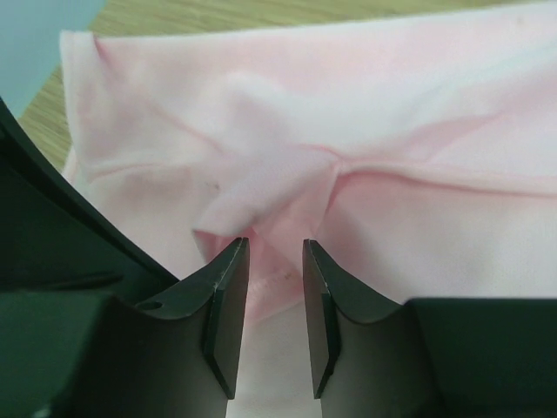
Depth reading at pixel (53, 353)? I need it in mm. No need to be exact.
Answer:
about 32 millimetres
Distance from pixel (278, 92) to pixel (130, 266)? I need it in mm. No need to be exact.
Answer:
about 147 millimetres
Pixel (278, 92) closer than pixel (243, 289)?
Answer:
nope
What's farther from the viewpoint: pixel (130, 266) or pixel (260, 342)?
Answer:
pixel (260, 342)
